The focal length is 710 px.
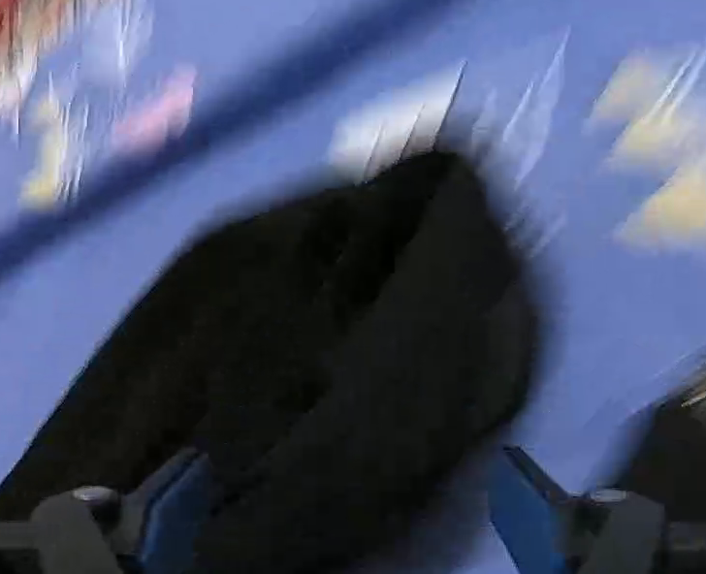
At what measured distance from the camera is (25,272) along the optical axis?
0.56 meters

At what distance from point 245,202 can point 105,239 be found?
0.15 metres

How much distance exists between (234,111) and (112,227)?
0.440ft

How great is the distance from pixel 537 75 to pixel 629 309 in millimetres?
166

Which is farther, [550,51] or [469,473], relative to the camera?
[550,51]

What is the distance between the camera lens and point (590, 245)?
26.2 cm

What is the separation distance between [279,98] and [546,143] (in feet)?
0.69

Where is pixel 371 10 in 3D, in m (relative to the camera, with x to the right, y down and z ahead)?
(0.012, -0.175, 0.436)

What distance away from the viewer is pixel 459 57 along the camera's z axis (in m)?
0.40

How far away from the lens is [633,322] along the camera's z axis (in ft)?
0.75

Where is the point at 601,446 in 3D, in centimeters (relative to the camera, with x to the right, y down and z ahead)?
(7.5, 4.8, 20.6)

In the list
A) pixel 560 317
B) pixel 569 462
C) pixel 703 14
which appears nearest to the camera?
pixel 569 462

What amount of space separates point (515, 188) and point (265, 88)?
0.718 ft

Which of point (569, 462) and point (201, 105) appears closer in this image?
point (569, 462)

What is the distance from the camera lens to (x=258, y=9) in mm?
475

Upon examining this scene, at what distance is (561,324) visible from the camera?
247mm

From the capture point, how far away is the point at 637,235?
9.86 inches

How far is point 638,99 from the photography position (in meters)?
0.30

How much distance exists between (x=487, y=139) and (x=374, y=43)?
14.1cm

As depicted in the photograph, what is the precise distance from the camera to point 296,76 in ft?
1.50

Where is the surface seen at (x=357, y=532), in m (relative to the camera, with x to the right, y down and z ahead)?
(0.001, 0.078, 0.221)

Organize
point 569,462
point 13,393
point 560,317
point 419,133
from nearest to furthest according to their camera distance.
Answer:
point 569,462 → point 560,317 → point 419,133 → point 13,393

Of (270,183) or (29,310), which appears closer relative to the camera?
(270,183)
